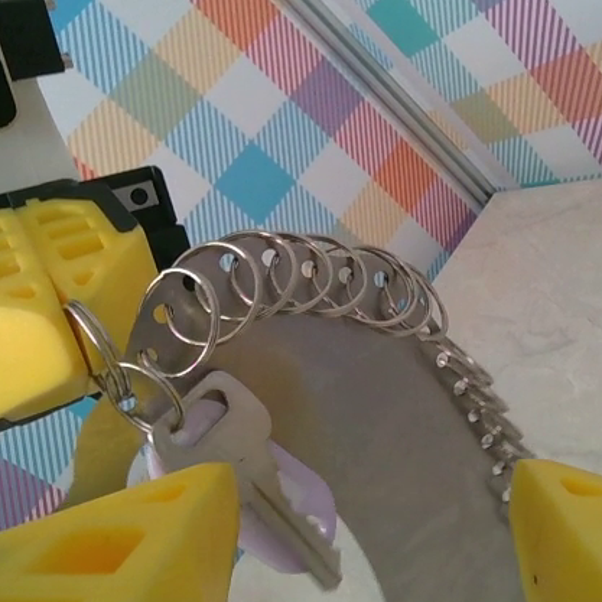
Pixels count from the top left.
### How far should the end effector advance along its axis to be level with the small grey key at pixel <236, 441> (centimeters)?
Approx. 3.2cm.

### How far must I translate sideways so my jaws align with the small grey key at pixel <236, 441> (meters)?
From here, 0.031m left.

